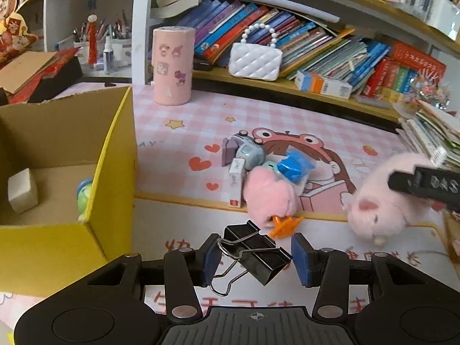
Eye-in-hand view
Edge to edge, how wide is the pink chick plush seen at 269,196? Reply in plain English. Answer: Maybe 5.8cm.
